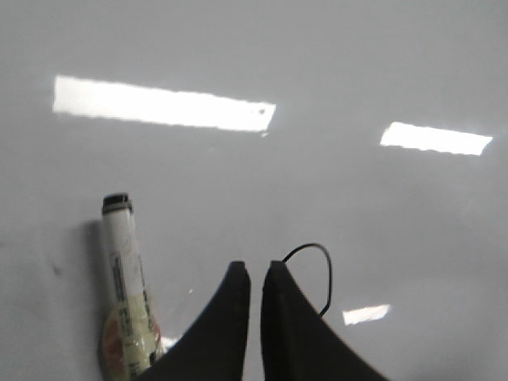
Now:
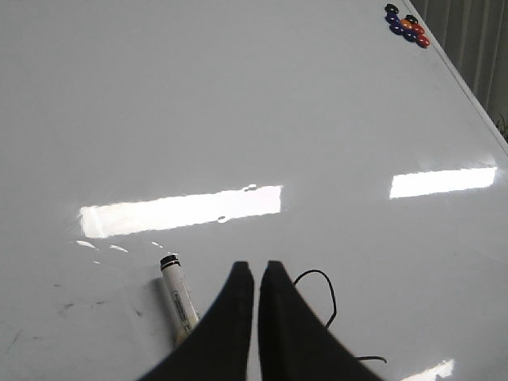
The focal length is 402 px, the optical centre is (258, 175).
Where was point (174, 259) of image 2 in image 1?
[126, 200]
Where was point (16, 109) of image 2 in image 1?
out of view
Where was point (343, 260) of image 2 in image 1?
[351, 237]
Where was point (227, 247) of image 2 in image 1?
[208, 192]
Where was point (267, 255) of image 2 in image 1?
[258, 213]
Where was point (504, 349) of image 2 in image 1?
[499, 369]
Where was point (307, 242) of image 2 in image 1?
[313, 204]
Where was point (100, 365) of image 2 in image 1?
out of view
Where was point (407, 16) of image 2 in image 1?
out of view
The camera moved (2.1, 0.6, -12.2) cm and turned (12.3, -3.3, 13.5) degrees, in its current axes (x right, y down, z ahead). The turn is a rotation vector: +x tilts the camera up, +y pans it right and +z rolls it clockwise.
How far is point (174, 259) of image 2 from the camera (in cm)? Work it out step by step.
Same point in image 1: (126, 200)
Lens distortion: small
Without the rotation = (126, 200) rotated by (-12.3, 3.3, -13.5) degrees = (166, 316)
Disparity in y = 316 − 259 = 57 px
Pixels from centre = 316 − 175 = 141 px
Depth = (focal length × move down − pixels from centre × move ahead) ÷ disparity = (402 × 0.6 − 141 × (-12.2)) ÷ 57 = (241.2 − (-1720.2)) ÷ 57 = 1961.4 ÷ 57 = 34.4 cm
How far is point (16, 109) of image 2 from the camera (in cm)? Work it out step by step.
Same point in image 1: out of view, so can't triangulate
Estimated depth ≈ 37.0 cm
